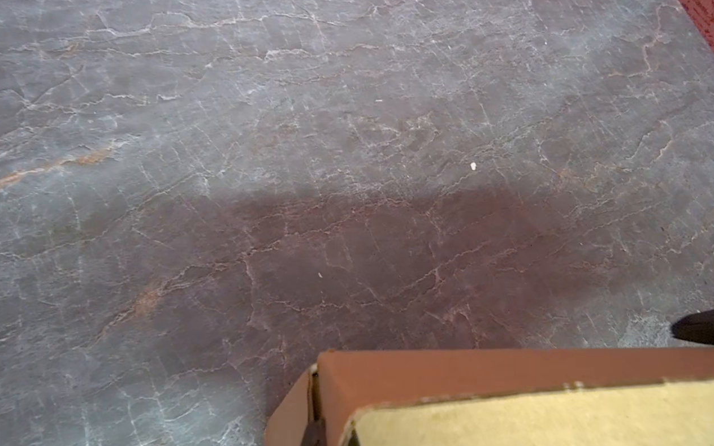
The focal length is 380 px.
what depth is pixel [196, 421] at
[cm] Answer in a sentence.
The camera sees pixel [196, 421] at a depth of 20.6 cm.
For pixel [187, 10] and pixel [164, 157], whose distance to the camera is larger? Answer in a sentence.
In terms of distance to the camera, between pixel [187, 10] and pixel [164, 157] the larger belongs to pixel [187, 10].
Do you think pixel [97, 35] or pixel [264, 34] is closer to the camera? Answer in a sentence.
The nearer to the camera, of pixel [97, 35] and pixel [264, 34], is pixel [97, 35].
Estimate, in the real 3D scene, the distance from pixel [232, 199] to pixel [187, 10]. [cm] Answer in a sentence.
In the real scene, pixel [232, 199] and pixel [187, 10] are separated by 16.8 cm, point to point.
